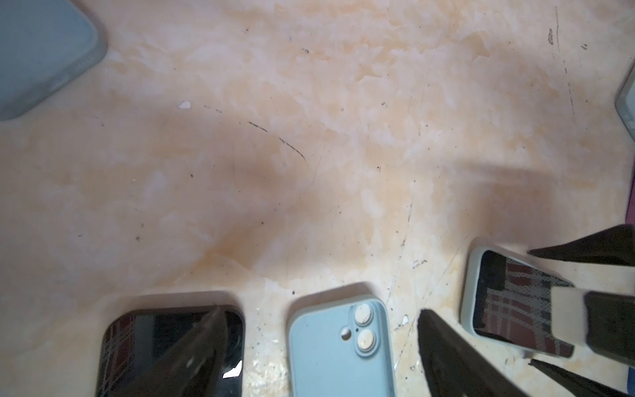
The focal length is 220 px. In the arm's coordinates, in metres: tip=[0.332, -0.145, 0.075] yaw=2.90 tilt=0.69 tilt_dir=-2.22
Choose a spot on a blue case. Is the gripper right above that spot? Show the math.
Blue case: at (333, 370)
Spot straight below the gripper: (290, 289)
Offset right in the picture ≈ 0.032 m
Offset up in the picture ≈ -0.053 m
Picture right, in the arm's axes = (cos(yaw), sin(yaw)) = (cos(2.90), sin(2.90)) = (-0.971, 0.239)
Picture up, in the arm's axes = (-sin(yaw), cos(yaw)) = (-0.239, -0.971)
Move = offset right × picture right + offset up × picture up = 0.032 × (-0.971, 0.239) + (-0.053) × (-0.239, -0.971) = (-0.018, 0.059) m
Goal = tip + move = (0.332, -0.145) + (-0.018, 0.059) = (0.314, -0.086) m
Distance to move = √((-0.018)² + 0.059²) = 0.062 m
Lined up (within 0.02 m)? 0.062 ≥ 0.02, so no
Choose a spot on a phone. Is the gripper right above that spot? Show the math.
Phone: at (506, 308)
Spot straight below the gripper: (290, 289)
Offset right in the picture ≈ 0.203 m
Offset up in the picture ≈ -0.029 m
Picture right, in the arm's axes = (cos(yaw), sin(yaw)) = (cos(2.90), sin(2.90)) = (-0.971, 0.239)
Picture up, in the arm's axes = (-sin(yaw), cos(yaw)) = (-0.239, -0.971)
Move = offset right × picture right + offset up × picture up = 0.203 × (-0.971, 0.239) + (-0.029) × (-0.239, -0.971) = (-0.190, 0.077) m
Goal = tip + move = (0.332, -0.145) + (-0.190, 0.077) = (0.142, -0.068) m
Distance to move = √((-0.190)² + 0.077²) = 0.205 m
Lined up (within 0.02 m)? 0.205 ≥ 0.02, so no
